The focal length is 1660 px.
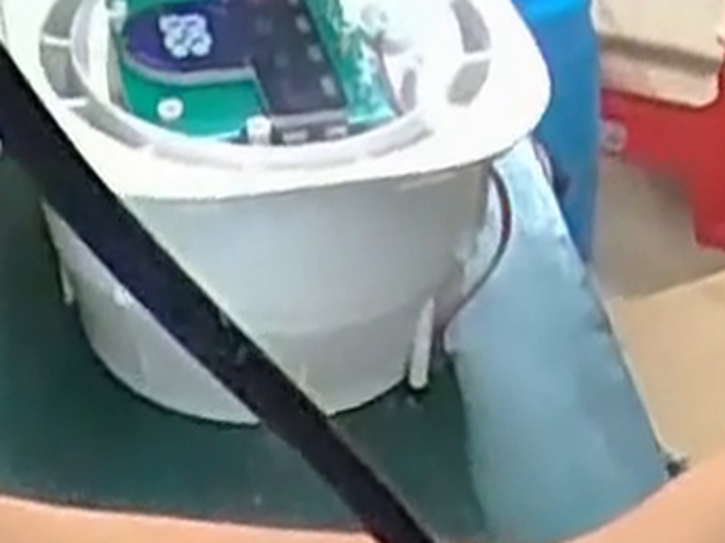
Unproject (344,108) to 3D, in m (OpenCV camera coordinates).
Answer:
(-0.005, -0.043, 0.432)

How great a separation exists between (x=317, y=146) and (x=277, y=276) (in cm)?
3.6

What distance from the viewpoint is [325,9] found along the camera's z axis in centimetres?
46.0

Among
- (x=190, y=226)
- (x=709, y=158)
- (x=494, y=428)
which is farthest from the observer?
(x=709, y=158)

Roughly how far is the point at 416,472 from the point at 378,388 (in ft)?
0.091

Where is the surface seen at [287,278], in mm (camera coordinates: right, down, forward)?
(-19, 2, 423)

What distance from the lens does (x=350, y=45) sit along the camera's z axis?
448 millimetres

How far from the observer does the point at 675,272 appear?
1.771 meters

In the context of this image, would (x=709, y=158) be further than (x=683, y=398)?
Yes

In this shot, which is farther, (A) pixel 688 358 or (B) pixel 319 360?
(A) pixel 688 358

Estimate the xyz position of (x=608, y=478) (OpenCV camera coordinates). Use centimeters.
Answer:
(6.9, 5.8, 47.8)

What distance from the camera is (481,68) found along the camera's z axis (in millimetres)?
450

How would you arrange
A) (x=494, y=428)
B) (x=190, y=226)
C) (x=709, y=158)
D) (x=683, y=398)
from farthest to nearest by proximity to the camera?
1. (x=709, y=158)
2. (x=683, y=398)
3. (x=494, y=428)
4. (x=190, y=226)

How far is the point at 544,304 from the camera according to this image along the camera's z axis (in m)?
0.515

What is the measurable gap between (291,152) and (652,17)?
5.364ft

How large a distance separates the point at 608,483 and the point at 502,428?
0.108 feet

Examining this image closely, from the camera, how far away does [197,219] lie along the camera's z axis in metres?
0.398

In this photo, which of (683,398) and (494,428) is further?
(683,398)

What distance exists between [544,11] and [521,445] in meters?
0.868

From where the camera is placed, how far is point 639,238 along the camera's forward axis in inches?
67.48

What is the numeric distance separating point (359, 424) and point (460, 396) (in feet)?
0.105

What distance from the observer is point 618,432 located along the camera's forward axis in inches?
19.27

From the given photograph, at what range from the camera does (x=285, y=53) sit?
1.459 feet
